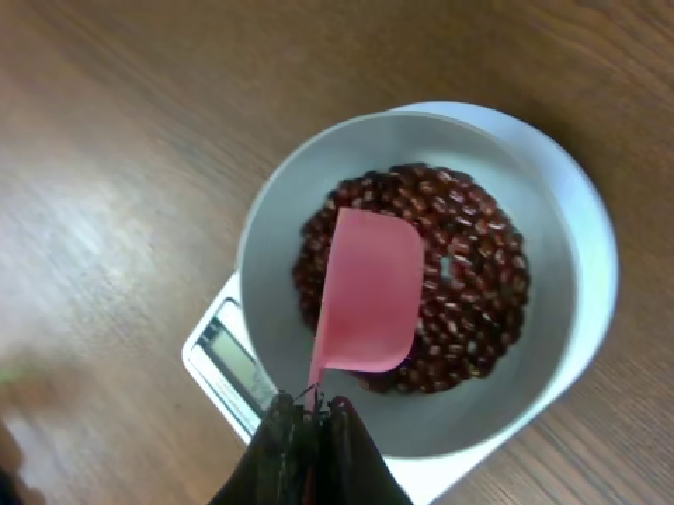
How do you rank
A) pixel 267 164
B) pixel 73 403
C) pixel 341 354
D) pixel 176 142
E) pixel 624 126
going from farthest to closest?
pixel 73 403 → pixel 176 142 → pixel 267 164 → pixel 624 126 → pixel 341 354

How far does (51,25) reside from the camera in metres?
0.346

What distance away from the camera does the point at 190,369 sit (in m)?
0.277

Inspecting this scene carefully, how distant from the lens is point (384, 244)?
4.89 inches

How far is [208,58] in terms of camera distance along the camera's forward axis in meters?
0.292

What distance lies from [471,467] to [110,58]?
34.9 cm

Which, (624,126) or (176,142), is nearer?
(624,126)

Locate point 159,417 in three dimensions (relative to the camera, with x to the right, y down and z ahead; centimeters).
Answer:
(-12.2, 11.3, 30.7)

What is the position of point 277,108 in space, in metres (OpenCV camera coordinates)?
(-0.036, -0.087, 0.273)

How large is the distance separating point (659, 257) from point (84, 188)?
35.8cm

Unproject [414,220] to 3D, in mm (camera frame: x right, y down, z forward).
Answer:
(32, -13, 190)

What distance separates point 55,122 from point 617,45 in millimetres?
371

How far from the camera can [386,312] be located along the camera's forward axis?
0.399ft

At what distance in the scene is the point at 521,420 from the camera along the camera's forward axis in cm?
14.4

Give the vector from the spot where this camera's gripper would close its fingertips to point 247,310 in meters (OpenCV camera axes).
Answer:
(-0.032, -0.012, 0.085)

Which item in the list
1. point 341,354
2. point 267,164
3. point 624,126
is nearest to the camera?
point 341,354

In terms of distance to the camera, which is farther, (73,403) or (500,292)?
(73,403)

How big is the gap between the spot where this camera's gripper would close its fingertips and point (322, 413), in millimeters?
14

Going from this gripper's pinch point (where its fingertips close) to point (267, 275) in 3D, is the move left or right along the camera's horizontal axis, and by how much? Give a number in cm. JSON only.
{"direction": "left", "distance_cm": 2.5}

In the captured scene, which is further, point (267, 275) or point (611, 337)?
point (611, 337)

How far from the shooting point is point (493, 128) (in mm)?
191

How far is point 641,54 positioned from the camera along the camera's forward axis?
0.207 metres

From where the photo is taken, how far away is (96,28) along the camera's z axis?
1.076 feet

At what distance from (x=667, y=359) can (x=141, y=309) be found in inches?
11.88

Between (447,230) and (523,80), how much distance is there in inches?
3.78

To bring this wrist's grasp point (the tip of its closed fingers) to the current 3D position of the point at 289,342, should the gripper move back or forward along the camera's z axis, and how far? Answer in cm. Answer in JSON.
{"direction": "forward", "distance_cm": 9.1}

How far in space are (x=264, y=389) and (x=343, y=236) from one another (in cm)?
15.9
